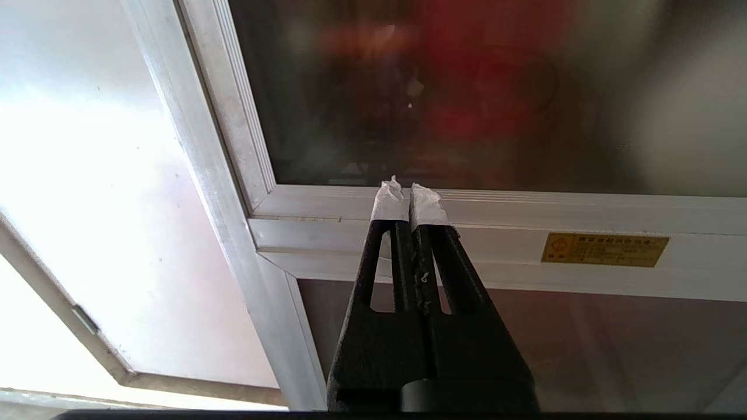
Placing cropped thumbnails of the yellow label @ (604,248) and the door @ (467,87) side by side in their original left-to-right order, which would be at the right end, the door @ (467,87) or the yellow label @ (604,248)? Answer in JSON.
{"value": "the yellow label"}
Compared with the right side of the image, does the left side show more or less of the yellow label @ (604,248)? Answer in JSON.
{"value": "less"}
